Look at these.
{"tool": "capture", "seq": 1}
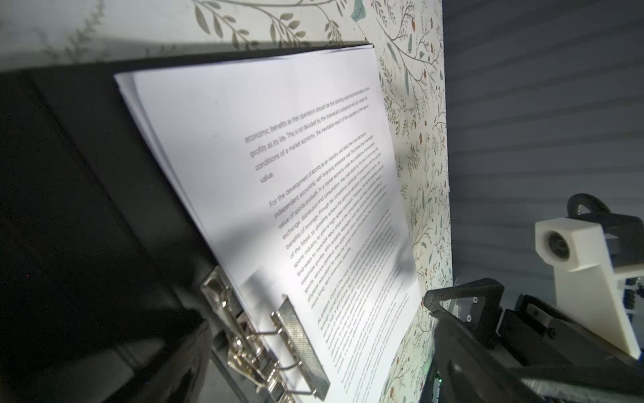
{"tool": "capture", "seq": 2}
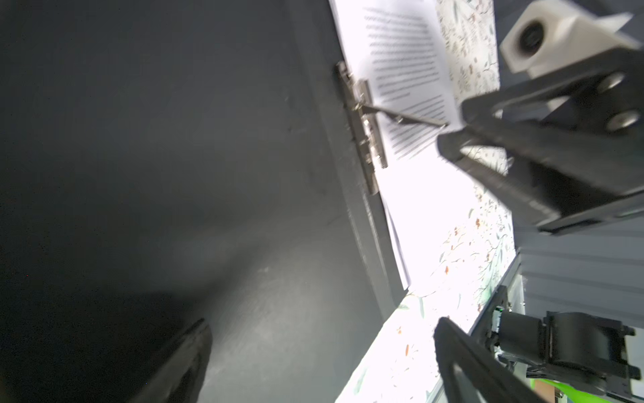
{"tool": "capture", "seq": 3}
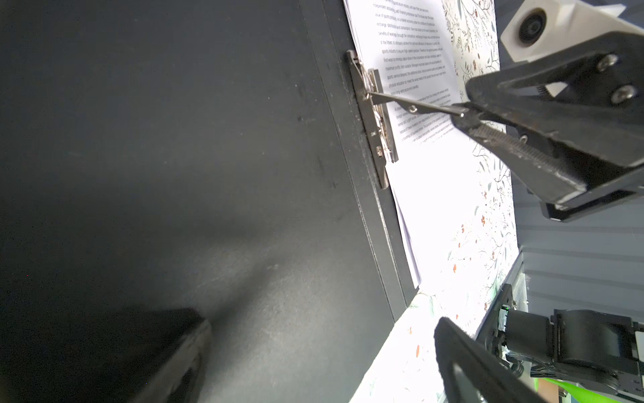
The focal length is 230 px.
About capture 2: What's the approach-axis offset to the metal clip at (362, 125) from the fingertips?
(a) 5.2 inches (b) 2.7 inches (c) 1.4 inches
(a)

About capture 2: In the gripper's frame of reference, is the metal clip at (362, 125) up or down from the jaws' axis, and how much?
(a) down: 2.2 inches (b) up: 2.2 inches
(b)

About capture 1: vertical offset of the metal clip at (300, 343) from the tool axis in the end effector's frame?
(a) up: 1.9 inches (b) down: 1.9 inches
(b)

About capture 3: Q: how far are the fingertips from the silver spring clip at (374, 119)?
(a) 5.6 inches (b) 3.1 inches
(a)

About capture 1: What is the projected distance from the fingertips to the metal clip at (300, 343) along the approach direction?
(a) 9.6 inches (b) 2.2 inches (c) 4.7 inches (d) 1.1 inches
(d)

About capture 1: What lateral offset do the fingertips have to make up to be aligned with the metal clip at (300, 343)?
Left: 0.5 inches

